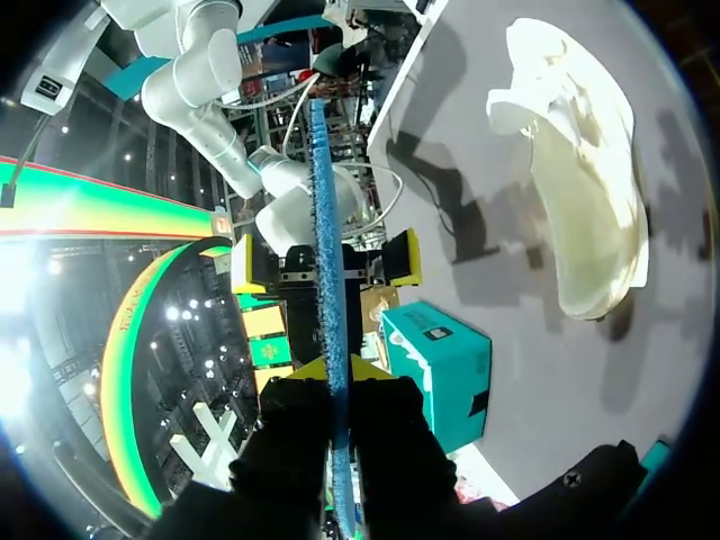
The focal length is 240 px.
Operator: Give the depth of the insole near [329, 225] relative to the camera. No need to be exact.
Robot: 8cm
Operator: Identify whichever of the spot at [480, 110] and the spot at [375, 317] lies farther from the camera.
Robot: the spot at [375, 317]
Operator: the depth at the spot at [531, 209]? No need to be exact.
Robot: 24cm
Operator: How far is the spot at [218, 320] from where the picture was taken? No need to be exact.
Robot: 554cm
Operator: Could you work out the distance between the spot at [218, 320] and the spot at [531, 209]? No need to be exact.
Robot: 666cm
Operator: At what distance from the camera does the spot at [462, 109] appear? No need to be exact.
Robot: 31cm
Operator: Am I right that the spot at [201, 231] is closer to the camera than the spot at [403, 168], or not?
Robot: no
